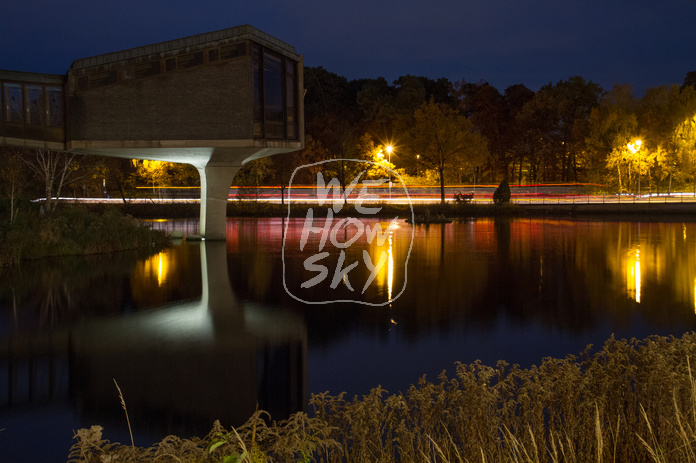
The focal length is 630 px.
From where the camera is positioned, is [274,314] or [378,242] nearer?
[274,314]

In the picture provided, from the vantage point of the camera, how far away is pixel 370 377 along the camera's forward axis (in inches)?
401

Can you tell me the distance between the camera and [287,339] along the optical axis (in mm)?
12602

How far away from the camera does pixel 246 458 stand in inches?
190

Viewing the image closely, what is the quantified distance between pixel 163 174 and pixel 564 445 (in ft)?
218

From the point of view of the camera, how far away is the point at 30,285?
1897 cm

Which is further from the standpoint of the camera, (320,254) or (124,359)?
(320,254)

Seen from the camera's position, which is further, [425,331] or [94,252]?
[94,252]

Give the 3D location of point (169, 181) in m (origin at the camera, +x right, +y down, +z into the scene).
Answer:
(-21.18, -5.93, 74.44)

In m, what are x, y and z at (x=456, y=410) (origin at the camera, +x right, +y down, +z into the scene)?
(1.36, 2.24, 7.85)

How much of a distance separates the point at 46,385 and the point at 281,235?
27.1m

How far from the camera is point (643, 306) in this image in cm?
1527

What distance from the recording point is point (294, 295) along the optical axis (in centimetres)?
1734

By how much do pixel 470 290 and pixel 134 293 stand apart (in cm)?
949

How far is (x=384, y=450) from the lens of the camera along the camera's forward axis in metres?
6.59

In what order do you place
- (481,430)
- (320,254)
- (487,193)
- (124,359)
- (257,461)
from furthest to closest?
(487,193) → (320,254) → (124,359) → (481,430) → (257,461)

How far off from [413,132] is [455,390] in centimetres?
5796

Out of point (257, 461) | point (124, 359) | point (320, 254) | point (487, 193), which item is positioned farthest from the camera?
point (487, 193)

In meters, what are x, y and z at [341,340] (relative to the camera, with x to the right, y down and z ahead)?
(-0.13, 2.19, 12.61)

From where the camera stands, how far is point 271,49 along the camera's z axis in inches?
1177

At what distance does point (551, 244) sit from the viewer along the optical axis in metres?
29.8

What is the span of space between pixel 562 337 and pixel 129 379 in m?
8.21

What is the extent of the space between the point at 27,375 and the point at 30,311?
553cm
